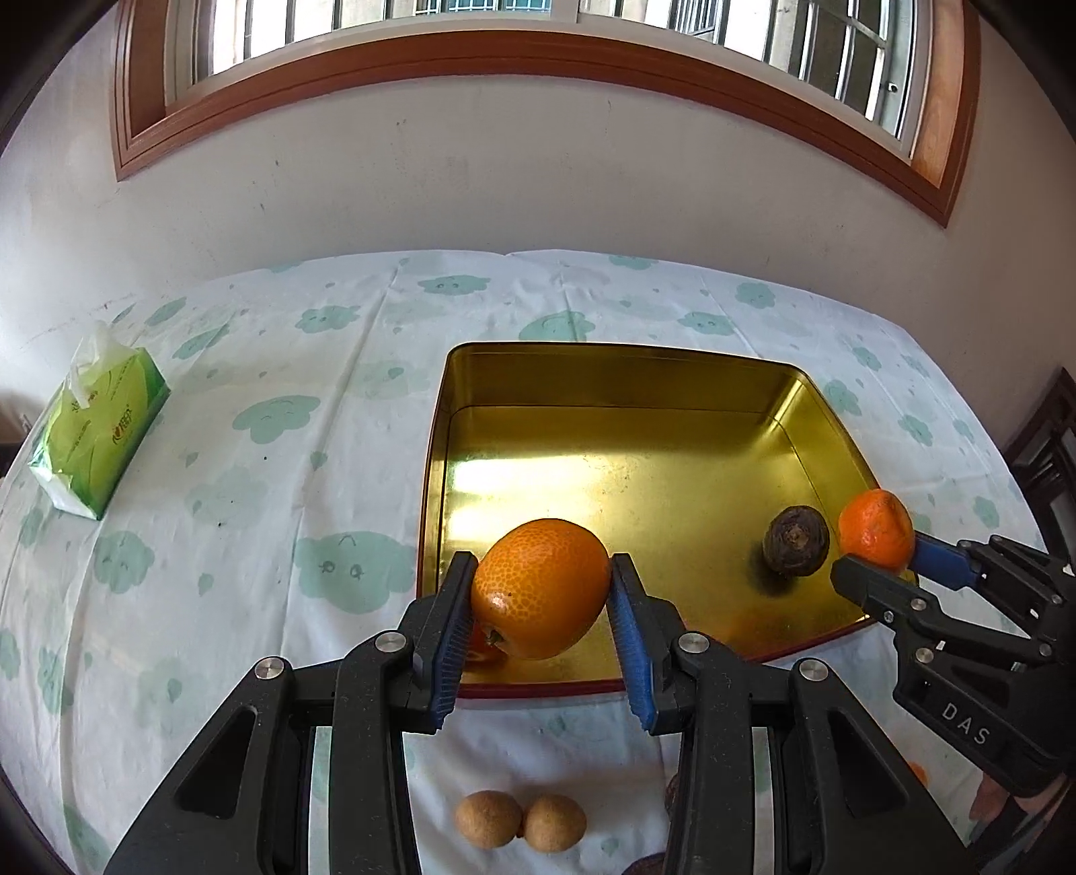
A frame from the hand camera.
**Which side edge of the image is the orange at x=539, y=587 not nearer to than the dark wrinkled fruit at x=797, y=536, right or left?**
right

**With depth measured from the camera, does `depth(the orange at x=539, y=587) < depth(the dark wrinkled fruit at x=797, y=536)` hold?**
yes

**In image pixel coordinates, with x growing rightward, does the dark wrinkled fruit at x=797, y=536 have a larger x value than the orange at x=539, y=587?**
yes

